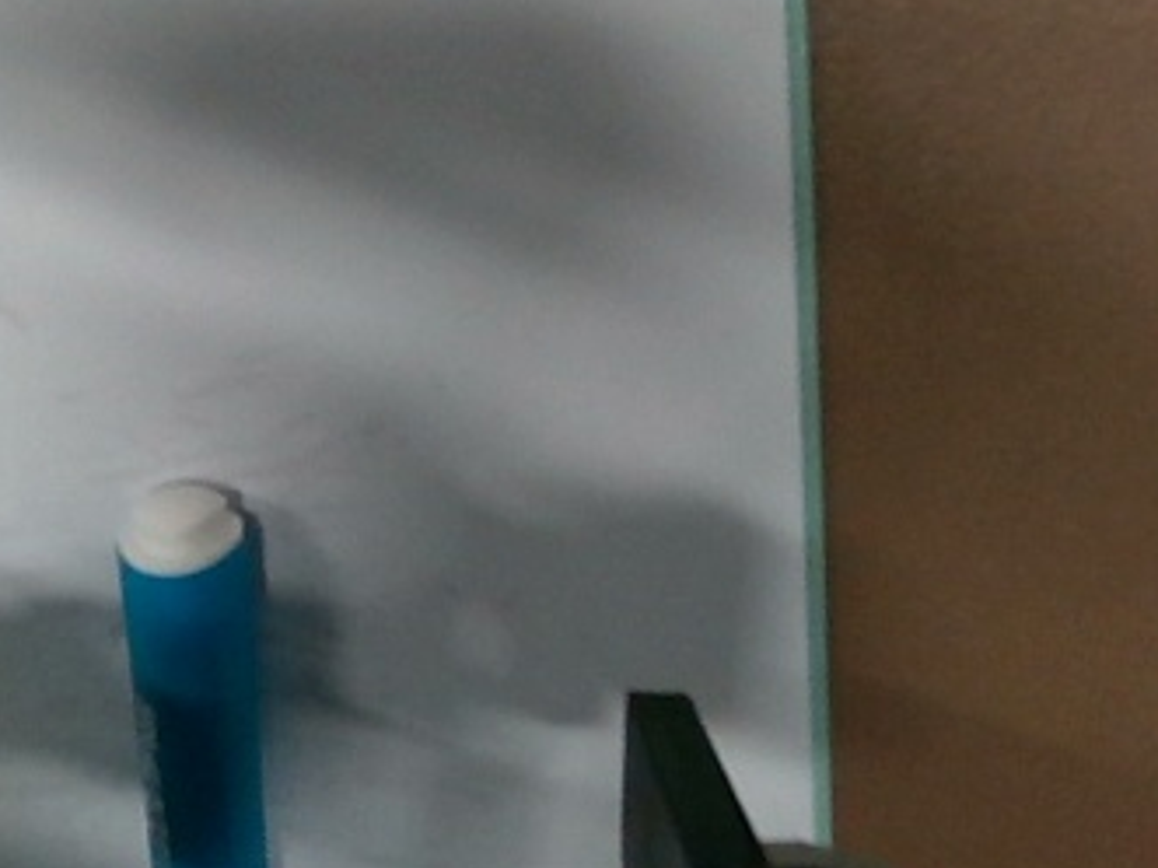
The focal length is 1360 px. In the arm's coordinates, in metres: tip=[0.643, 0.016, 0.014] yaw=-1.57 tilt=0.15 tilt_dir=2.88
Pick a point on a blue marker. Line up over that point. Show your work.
Blue marker: pixel (187, 551)
Where the gripper would land: (313, 679)
Gap right in the picture ≈ -0.014 m
Gap up in the picture ≈ 0.023 m
Picture right, in the arm's axes = (cos(yaw), sin(yaw)) = (cos(-1.57), sin(-1.57)) = (0.001, -1.000)
Picture up, in the arm's axes = (-sin(yaw), cos(yaw)) = (1.000, 0.001)
Move = gap right × picture right + gap up × picture up = -0.014 × (0.001, -1.000) + 0.023 × (1.000, 0.001) = (0.023, 0.014) m
New position = tip + move = (0.643, 0.016) + (0.023, 0.014) = (0.666, 0.030) m
Distance to move = √(0.023² + 0.014²) = 0.027 m
Lined up before the move (within 0.02 m)? 0.027 ≥ 0.02, so no
